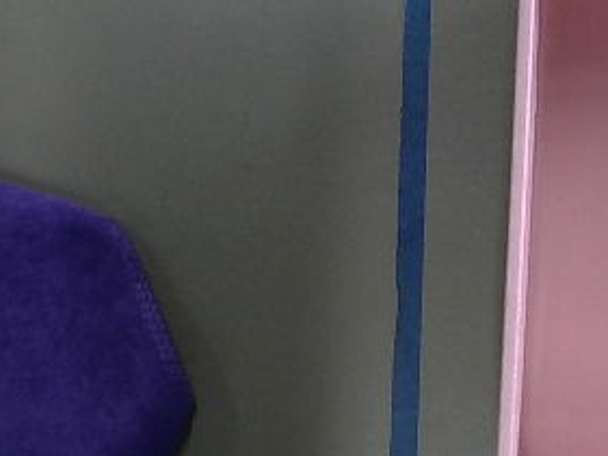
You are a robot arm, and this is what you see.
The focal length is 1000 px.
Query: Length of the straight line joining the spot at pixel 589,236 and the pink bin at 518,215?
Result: About 10 cm.
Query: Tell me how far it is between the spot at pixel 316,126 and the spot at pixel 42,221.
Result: About 11 cm.
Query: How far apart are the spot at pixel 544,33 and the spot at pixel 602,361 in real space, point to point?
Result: About 12 cm.
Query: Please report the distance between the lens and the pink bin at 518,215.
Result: About 26 cm.
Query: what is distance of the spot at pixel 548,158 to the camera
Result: About 35 cm.
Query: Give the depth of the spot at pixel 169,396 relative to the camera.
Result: About 38 cm.
